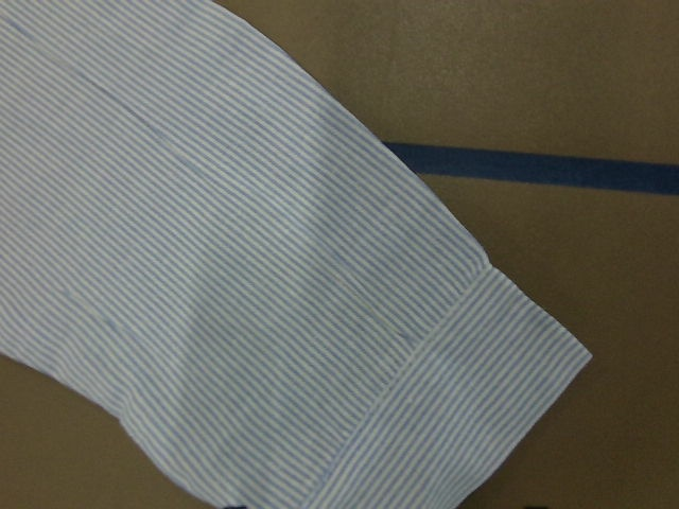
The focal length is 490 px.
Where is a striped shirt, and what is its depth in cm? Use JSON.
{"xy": [227, 267], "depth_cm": 17.5}
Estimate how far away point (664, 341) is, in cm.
15.8
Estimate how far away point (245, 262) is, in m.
0.174
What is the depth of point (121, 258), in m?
0.180
